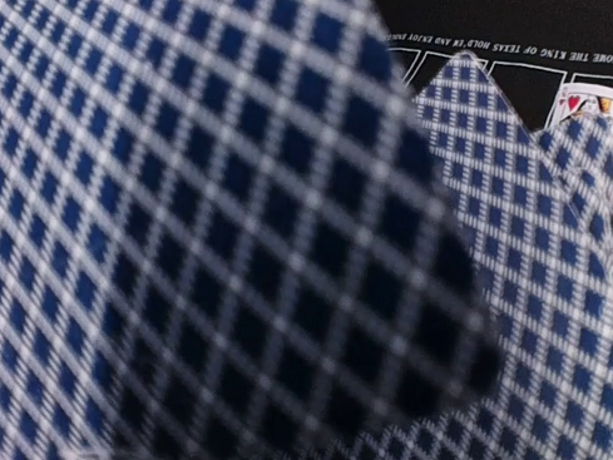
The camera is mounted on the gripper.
Looking at pixel (589, 18) and pixel (459, 43), the one further back is pixel (459, 43).
Pixel (549, 93) is at a depth of 27.9 centimeters.
The distance between the lens and pixel (603, 84) is 24.3 centimeters.
Judging by eye, pixel (581, 80) is 26.0 centimeters from the camera.
The range from the camera to pixel (544, 20) is 29.5 centimeters.
Pixel (587, 29) has a depth from the camera of 26.2 centimeters.
